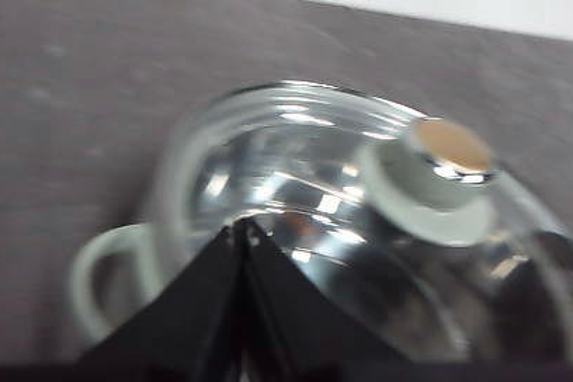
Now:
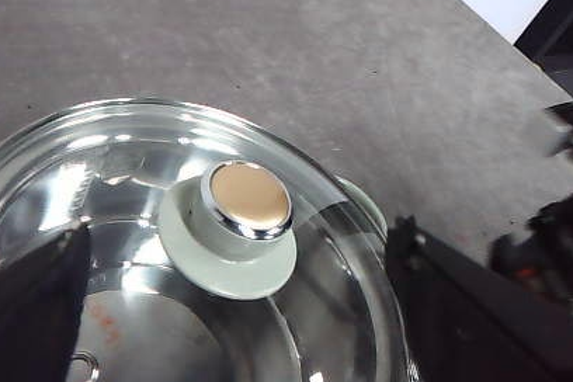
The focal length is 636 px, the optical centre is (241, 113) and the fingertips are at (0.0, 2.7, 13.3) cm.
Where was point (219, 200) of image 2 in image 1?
[423, 143]
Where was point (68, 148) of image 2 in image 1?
[274, 119]
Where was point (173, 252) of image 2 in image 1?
[376, 193]
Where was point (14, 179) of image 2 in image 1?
[230, 126]
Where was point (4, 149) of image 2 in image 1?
[221, 100]
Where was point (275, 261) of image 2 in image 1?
[471, 218]
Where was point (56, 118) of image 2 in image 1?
[267, 88]
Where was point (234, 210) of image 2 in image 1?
[437, 153]
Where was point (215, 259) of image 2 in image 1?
[414, 204]
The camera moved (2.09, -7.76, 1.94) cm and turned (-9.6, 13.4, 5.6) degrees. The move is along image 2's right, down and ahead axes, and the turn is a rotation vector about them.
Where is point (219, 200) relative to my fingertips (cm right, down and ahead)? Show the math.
In image 1: (423, 143)
Lens distortion: small
Without the rotation = (423, 143) rotated by (9.6, -13.4, -5.6) degrees = (267, 26)
Disparity in y = 26 − 200 = -174 px
Pixels from centre = 26 − 113 = -87 px
Depth = (focal length × move down − pixels from centre × move ahead) ÷ disparity = (636 × (-7.76) − (-87) × 1.94) ÷ (-174) = (-4935.36 − (-168.78)) ÷ (-174) = -4766.58 ÷ (-174) = 27.4 cm
Right of the camera = (x − centre x) × depth ÷ focal length = (219 − 241) × 27.4 ÷ 636 = -0.9 cm
Down from the camera = (y − centre y) × depth ÷ focal length = (200 − 113) × 27.4 ÷ 636 = 3.7 cm
From the fingertips = (right, down, depth) − fingertips = (-0.9, 3.7, 27.4) − (0.0, 2.7, 13.3) = (-0.9, 1.0, 14.1) cm
If I closed now, would that point be between the fingertips? no
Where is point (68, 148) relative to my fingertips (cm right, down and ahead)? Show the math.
In image 1: (274, 119)
Lens distortion: small
Without the rotation = (274, 119) rotated by (9.6, -13.4, -5.6) degrees = (118, 15)
Disparity in y = 15 − 148 = -133 px
Pixels from centre = 15 − 113 = -98 px
Depth = (focal length × move down − pixels from centre × move ahead) ÷ disparity = (636 × (-7.76) − (-98) × 1.94) ÷ (-133) = (-4935.36 − (-190.12)) ÷ (-133) = -4745.24 ÷ (-133) = 35.7 cm
Right of the camera = (x − centre x) × depth ÷ focal length = (68 − 241) × 35.7 ÷ 636 = -9.7 cm
Down from the camera = (y − centre y) × depth ÷ focal length = (148 − 113) × 35.7 ÷ 636 = 2.0 cm
From the fingertips = (right, down, depth) − fingertips = (-9.7, 2.0, 35.7) − (0.0, 2.7, 13.3) = (-9.7, -0.7, 22.4) cm
If I closed now, would that point be between the fingertips? no
